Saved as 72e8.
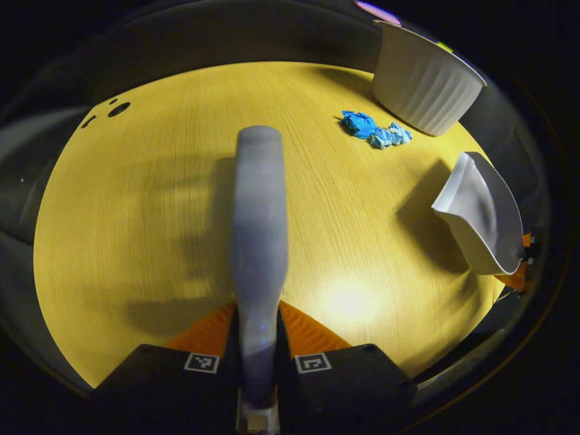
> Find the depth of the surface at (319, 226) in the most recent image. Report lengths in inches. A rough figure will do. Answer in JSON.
{"estimate_in": 7}
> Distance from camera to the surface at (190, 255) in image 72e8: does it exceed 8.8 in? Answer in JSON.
{"estimate": false}
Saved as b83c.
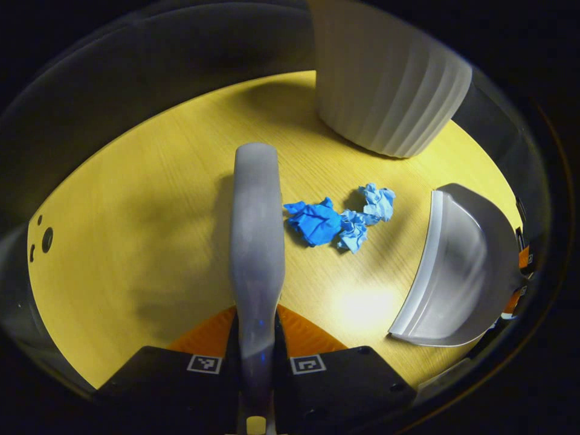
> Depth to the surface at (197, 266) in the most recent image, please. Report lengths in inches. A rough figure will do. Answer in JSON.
{"estimate_in": 6}
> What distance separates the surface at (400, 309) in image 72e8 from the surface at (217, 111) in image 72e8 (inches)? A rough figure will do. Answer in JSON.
{"estimate_in": 14}
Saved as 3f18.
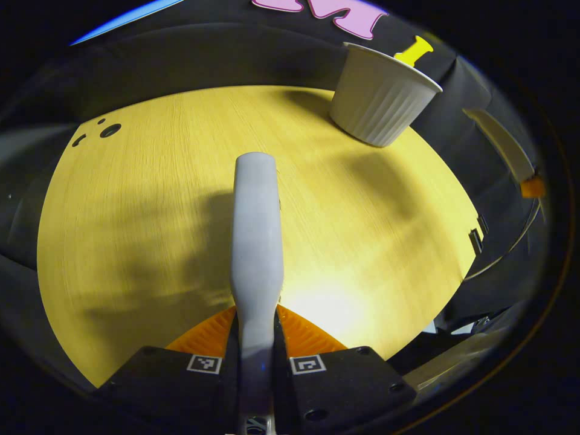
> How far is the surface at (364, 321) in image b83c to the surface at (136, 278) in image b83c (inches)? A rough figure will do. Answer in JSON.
{"estimate_in": 9}
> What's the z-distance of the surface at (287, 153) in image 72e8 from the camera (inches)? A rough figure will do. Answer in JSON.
{"estimate_in": 8}
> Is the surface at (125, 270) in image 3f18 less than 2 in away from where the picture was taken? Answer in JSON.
{"estimate": false}
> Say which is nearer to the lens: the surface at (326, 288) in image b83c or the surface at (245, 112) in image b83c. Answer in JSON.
{"estimate": "surface at (326, 288) in image b83c"}
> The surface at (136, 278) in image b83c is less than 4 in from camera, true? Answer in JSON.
{"estimate": false}
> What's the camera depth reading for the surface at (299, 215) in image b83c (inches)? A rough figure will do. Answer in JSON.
{"estimate_in": 7}
